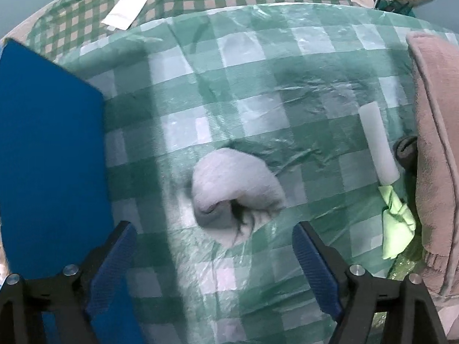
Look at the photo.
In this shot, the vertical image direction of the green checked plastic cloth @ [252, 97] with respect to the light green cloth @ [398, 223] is up.
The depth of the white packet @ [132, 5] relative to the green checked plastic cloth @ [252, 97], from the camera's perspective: farther.
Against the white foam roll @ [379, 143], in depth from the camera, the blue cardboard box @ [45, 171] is closer.
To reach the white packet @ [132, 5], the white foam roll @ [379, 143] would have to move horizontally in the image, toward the left.
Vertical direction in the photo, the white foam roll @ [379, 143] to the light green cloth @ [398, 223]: down.
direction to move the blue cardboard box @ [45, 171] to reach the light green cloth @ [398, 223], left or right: right
